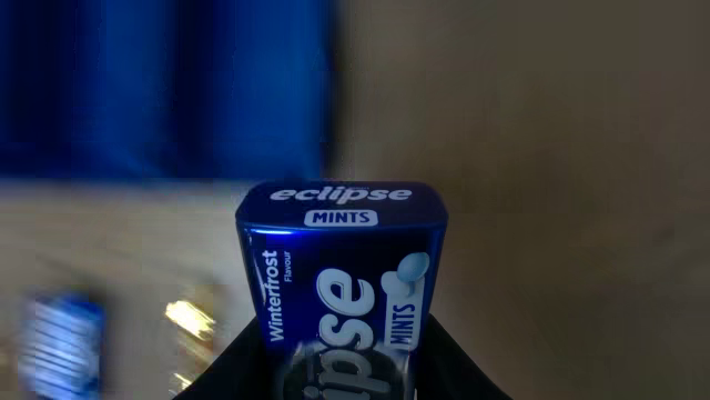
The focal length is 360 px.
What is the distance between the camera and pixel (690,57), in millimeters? 256
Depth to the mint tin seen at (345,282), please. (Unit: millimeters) 64
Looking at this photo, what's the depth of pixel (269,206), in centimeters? 6.6
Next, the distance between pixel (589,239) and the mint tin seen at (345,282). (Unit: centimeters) 25.5
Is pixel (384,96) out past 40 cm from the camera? Nope
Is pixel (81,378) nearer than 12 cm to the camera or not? Nope
